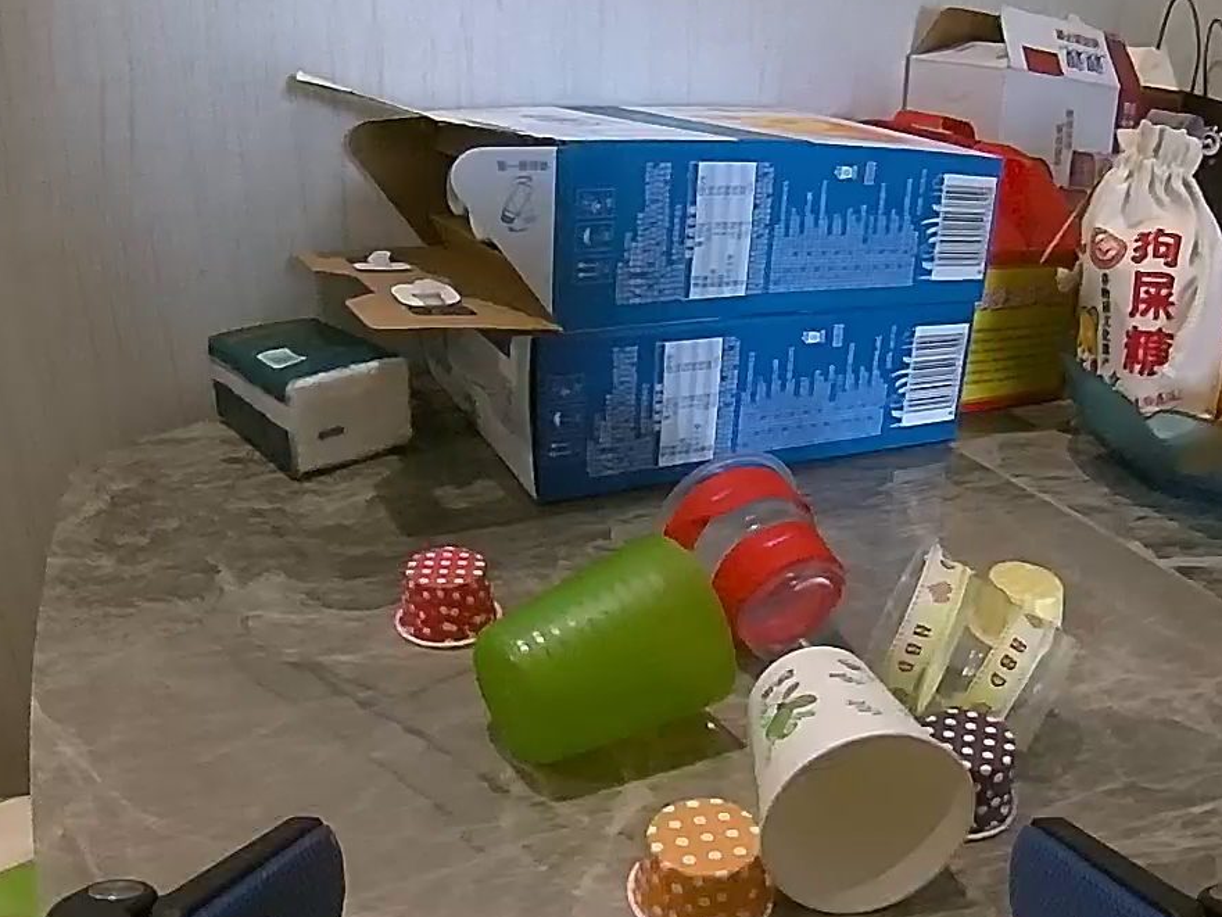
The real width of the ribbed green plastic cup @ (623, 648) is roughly 6.3 centimeters.
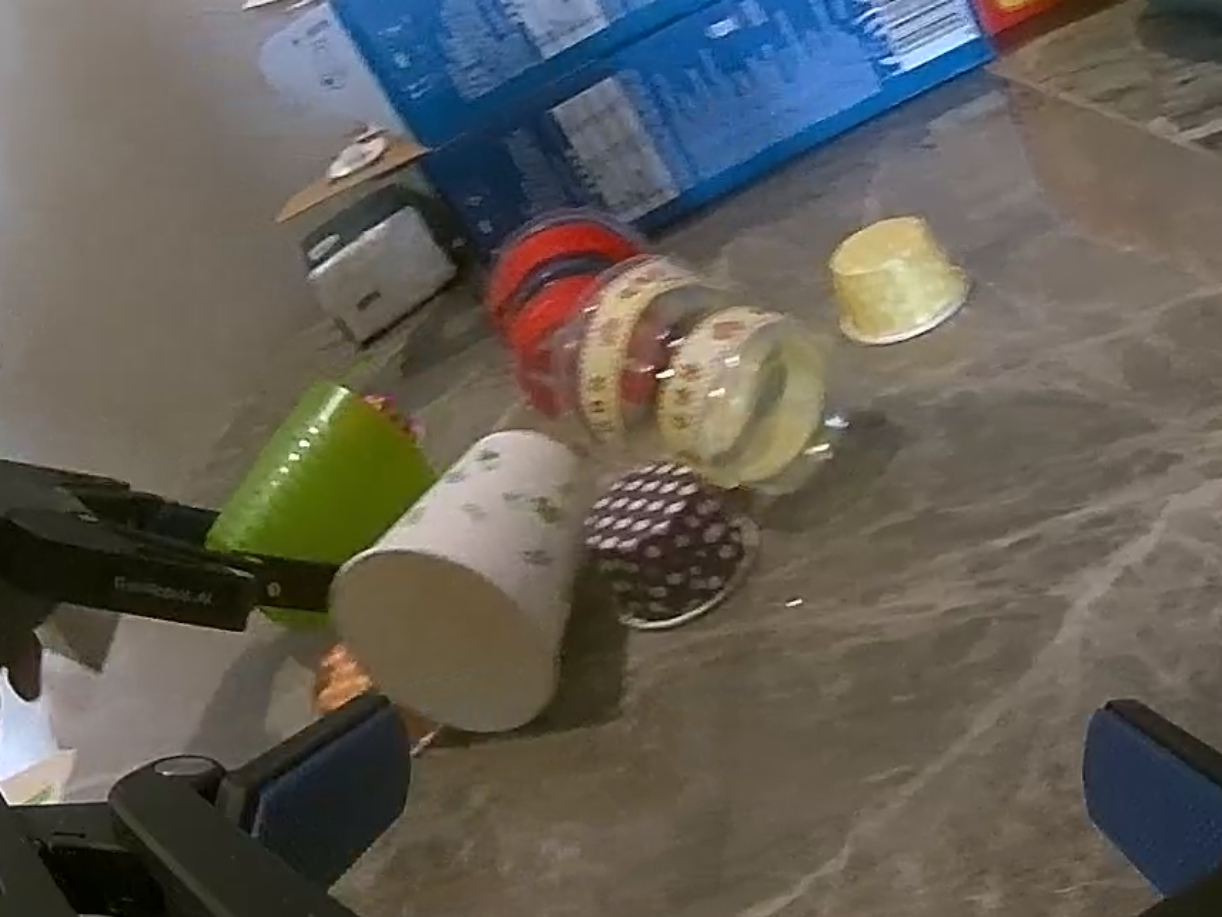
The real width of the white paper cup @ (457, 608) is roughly 6.3 centimeters.
